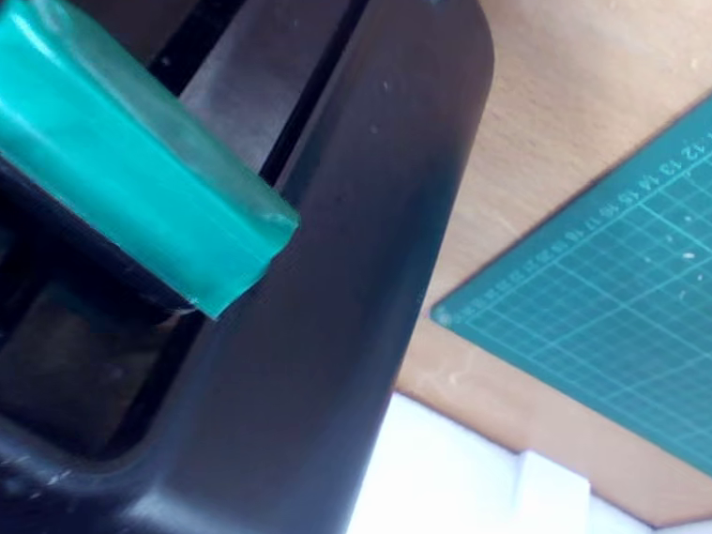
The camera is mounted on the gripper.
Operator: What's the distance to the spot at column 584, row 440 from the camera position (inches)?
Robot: 23.5
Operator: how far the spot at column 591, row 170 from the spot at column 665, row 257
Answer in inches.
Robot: 3.0
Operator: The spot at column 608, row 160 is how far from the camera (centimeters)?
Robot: 36.0
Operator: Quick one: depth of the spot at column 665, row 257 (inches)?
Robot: 15.6
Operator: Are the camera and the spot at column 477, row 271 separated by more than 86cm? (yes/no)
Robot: no
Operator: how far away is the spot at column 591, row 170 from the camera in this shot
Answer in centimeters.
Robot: 36.8
